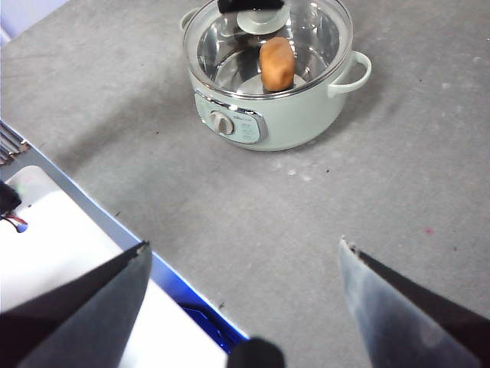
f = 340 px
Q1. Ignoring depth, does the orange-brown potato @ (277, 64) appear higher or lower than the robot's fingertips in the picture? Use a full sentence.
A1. The orange-brown potato @ (277, 64) is higher in the picture.

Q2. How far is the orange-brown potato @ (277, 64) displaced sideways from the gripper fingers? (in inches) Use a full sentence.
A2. Lining my fingers up with the orange-brown potato @ (277, 64) takes a sideways move of 1.6 in to the right.

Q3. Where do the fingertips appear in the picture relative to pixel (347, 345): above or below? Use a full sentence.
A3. In the picture, the fingertips are above pixel (347, 345).

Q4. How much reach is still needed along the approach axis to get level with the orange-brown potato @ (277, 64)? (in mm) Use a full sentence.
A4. In the gripper's forward direction, the gap from the tips to the orange-brown potato @ (277, 64) measures 417 mm.

